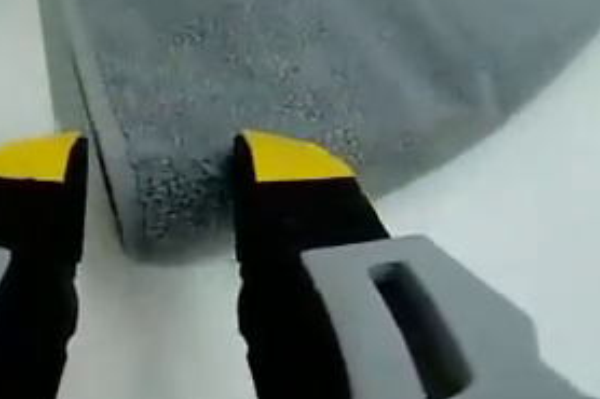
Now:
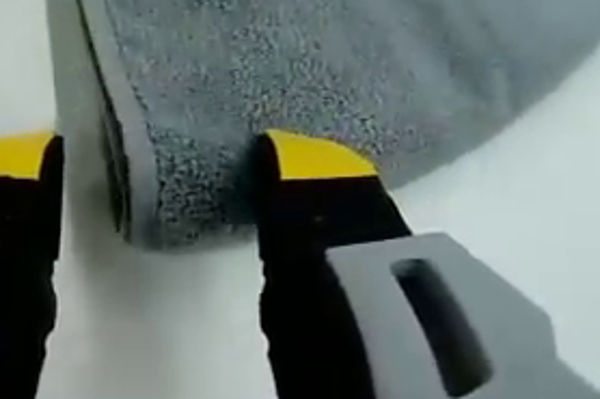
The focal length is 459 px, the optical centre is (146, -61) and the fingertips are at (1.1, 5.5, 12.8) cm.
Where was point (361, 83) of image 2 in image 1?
[341, 99]
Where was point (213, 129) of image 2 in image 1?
[198, 147]
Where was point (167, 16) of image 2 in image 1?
[153, 53]
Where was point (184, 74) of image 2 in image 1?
[172, 101]
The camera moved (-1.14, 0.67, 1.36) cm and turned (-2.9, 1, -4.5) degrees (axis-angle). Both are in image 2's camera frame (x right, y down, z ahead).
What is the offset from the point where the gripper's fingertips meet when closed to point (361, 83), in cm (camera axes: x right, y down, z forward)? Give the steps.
Match in image 1: (341, 99)
Lens distortion: too large to triangulate
Depth ≈ 14.7 cm
Right of the camera ≈ 7.8 cm
Down from the camera ≈ 5.2 cm
From the fingertips = (right, down, depth) − fingertips = (7.8, 5.2, 14.7) − (1.1, 5.5, 12.8) = (6.7, -0.3, 1.9) cm
Between the fingers? no
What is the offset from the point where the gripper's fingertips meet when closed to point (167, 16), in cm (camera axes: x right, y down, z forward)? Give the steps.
Match in image 1: (153, 53)
Lens distortion: small
With the camera's turn undone = (153, 53) rotated by (2.9, -1, 4.5) degrees = (137, 29)
Parallax in x = 137 − 167 = -30 px
Pixels from centre = 137 − 146 = -9 px
Depth = (focal length × move right − pixels from centre × move ahead) ÷ parallax = (459 × (-1.14) − (-9) × 1.36) ÷ (-30) = (-523.26 − (-12.24)) ÷ (-30) = -511.02 ÷ (-30) = 17.0 cm
Right of the camera = (x − centre x) × depth ÷ focal length = (167 − 146) × 17.0 ÷ 459 = 0.8 cm
Down from the camera = (y − centre y) × depth ÷ focal length = (16 − (-61)) × 17.0 ÷ 459 = 2.9 cm
From the fingertips = (right, down, depth) − fingertips = (0.8, 2.9, 17.0) − (1.1, 5.5, 12.8) = (-0.3, -2.6, 4.2) cm
Between the fingers? no
